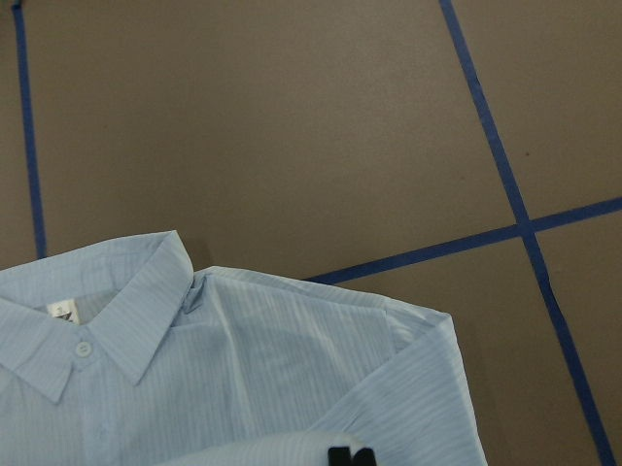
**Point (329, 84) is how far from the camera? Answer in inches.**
15.5 inches.

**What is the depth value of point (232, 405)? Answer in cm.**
34.3 centimetres.

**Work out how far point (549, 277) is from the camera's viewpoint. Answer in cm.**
34.1 centimetres.

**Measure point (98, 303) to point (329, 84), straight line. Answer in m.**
0.270 metres.

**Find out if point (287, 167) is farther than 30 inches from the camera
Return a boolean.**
False

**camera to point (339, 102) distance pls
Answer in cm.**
38.9 centimetres.

